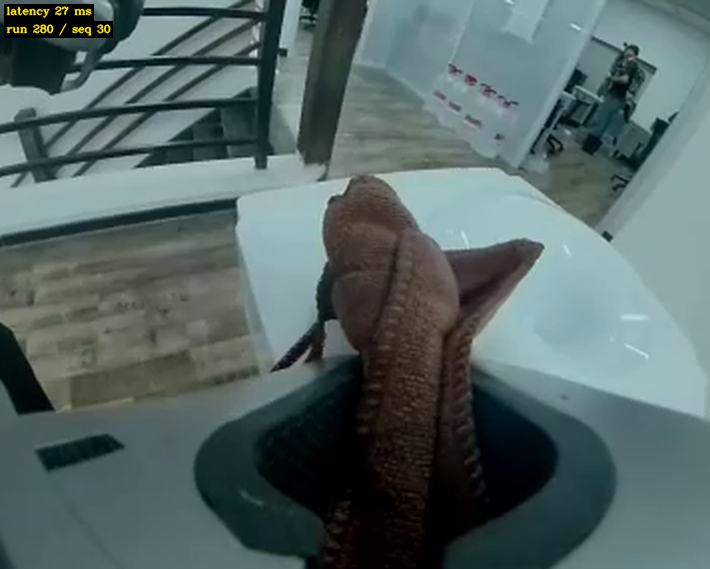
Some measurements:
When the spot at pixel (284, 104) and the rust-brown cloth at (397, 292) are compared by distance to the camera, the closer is the rust-brown cloth at (397, 292).
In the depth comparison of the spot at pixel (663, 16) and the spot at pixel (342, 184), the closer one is the spot at pixel (342, 184).
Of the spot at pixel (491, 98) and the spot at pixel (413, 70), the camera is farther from the spot at pixel (413, 70).
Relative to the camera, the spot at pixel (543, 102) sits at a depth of 5.9 ft.
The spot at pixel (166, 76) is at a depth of 6.0 ft.
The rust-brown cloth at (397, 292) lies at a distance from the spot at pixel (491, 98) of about 9.0 ft.
